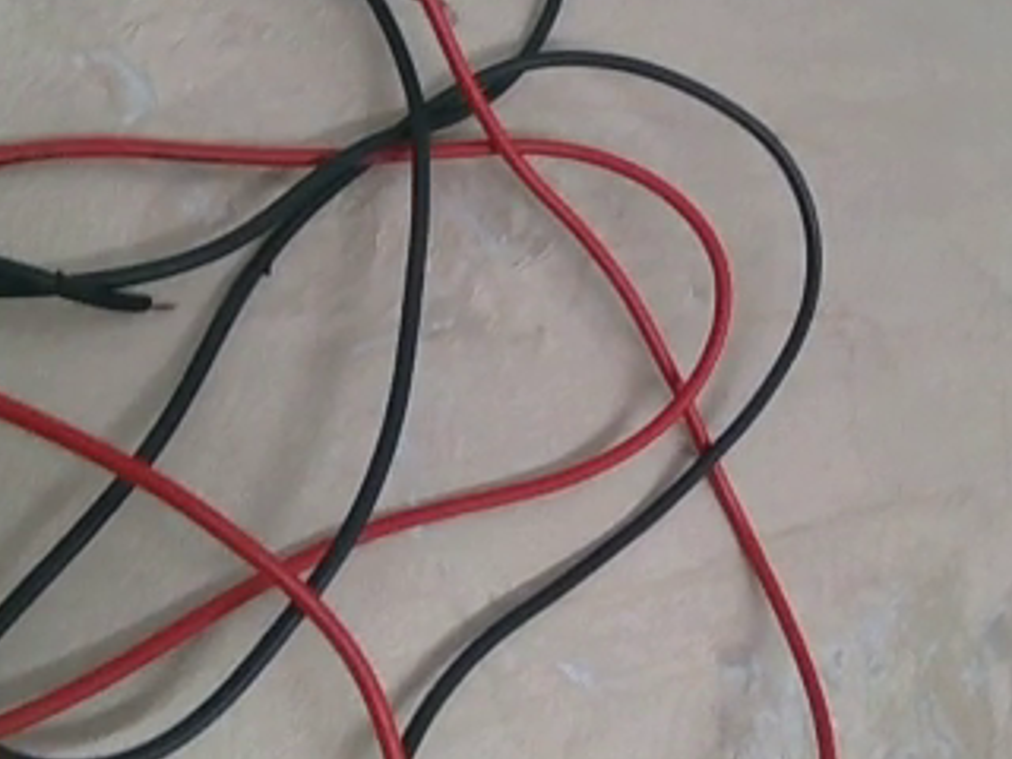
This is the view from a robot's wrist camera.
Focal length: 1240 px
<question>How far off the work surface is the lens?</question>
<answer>around 18.8 centimeters</answer>
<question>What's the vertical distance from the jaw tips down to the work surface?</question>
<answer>around 10.6 centimeters</answer>
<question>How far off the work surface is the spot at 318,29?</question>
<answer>around 0.0 centimeters</answer>
